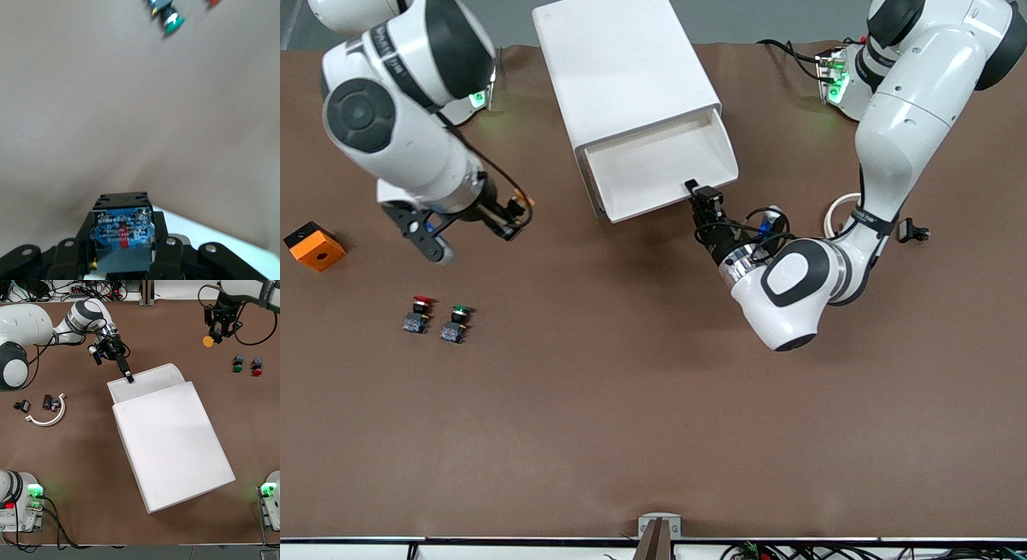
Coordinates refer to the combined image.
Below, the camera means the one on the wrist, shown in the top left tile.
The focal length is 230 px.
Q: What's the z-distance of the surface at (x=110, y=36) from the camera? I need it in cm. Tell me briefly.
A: About 40.4 cm.
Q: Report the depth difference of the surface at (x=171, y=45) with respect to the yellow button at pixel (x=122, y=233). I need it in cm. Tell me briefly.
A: About 28.4 cm further away.
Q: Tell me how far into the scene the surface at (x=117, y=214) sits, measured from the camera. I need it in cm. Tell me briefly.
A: Approximately 13.2 cm.
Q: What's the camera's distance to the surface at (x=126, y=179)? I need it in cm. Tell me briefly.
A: About 48.5 cm.
